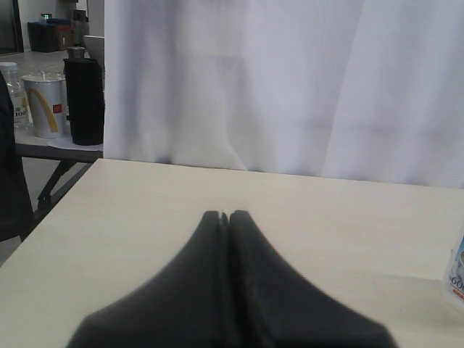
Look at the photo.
the cup at 44,86 measured length: 14.6 cm
sensor-to-cup at 44,86 distance: 76.3 cm
